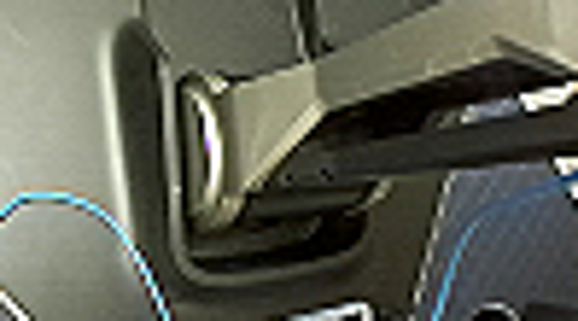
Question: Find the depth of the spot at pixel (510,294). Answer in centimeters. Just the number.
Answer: 125.1

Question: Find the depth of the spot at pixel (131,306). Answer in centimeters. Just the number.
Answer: 39.7

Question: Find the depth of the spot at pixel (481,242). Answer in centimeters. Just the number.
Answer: 118.2

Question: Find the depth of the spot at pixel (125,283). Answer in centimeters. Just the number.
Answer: 39.7

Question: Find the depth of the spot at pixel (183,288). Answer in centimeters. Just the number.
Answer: 41.9

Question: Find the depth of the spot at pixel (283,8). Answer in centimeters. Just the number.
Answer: 57.5

